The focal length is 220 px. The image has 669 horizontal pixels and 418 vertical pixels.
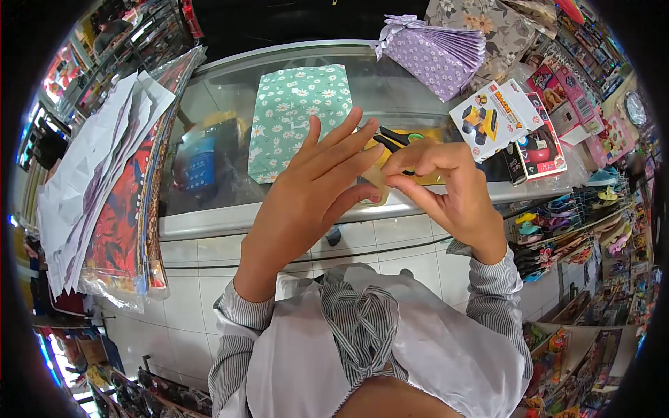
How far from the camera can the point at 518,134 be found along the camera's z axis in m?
0.20

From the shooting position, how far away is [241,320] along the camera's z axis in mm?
252

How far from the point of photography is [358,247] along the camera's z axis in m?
1.30

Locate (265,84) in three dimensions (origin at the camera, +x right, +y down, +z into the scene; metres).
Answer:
(-0.123, -0.218, 0.292)

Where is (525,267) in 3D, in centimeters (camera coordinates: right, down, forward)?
(123.1, 34.5, 98.9)

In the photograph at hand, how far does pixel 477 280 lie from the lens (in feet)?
0.86

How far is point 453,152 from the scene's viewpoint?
111 mm

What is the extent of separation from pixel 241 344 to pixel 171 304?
4.874ft

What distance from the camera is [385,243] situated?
1.32 m

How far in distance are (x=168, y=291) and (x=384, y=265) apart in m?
1.18

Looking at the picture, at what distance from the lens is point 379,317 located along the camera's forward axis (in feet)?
0.70

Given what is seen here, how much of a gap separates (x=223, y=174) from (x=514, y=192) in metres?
0.55

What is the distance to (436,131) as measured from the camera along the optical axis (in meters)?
0.47

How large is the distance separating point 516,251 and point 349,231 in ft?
3.83

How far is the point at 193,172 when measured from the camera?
1.268ft

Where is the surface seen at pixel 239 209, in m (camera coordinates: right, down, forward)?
(-0.122, -0.007, 0.243)
